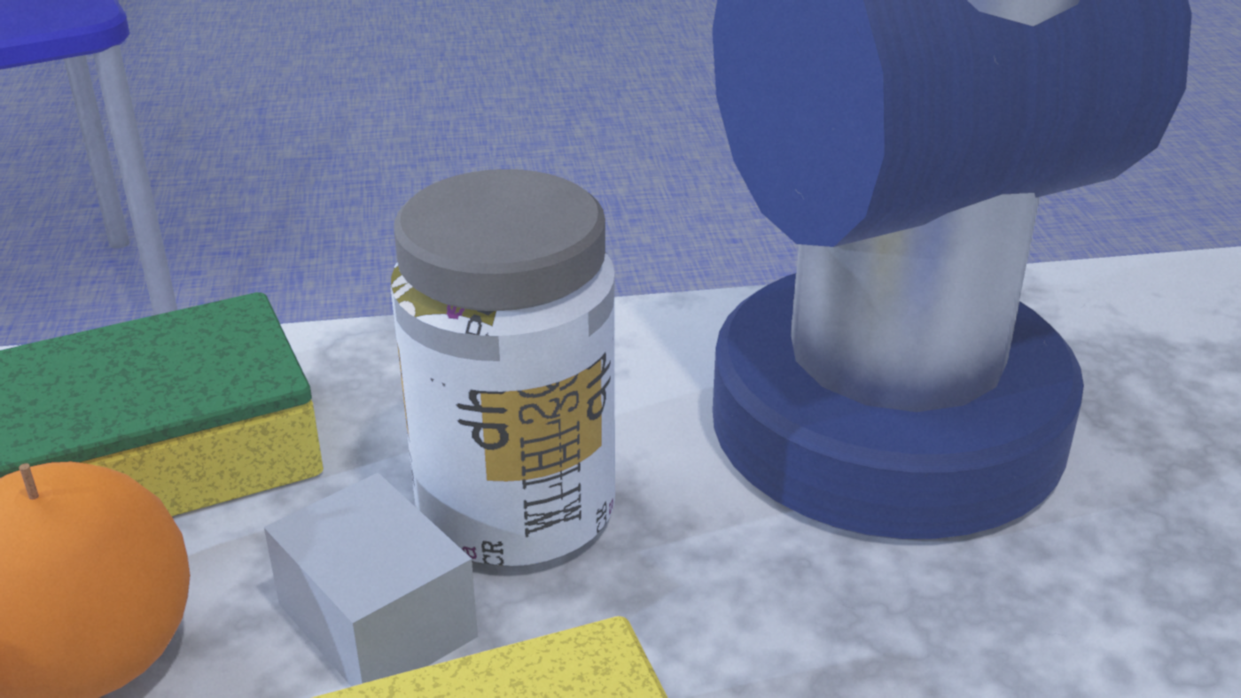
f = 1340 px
the block at (x=372, y=582) observed depth (centimeters)	36.9
far object the jar at (x=508, y=361) vs the surface at (x=231, y=107)	surface at (x=231, y=107)
the surface at (x=797, y=495)/the surface at (x=163, y=304) farther from lens	surface at (x=163, y=304)
